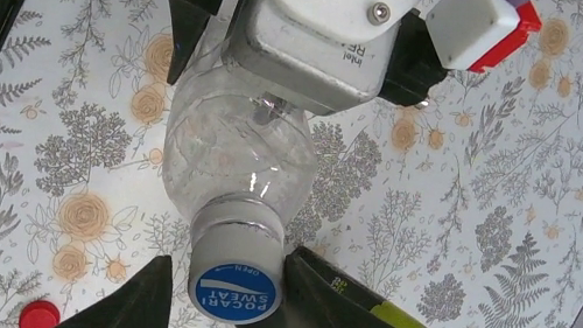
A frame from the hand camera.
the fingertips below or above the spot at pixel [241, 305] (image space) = above
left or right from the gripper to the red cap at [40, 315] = left
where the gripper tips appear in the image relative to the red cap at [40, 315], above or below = above
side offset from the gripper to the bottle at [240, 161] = right: 0.2 inches
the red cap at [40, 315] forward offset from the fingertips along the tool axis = 3.3 inches
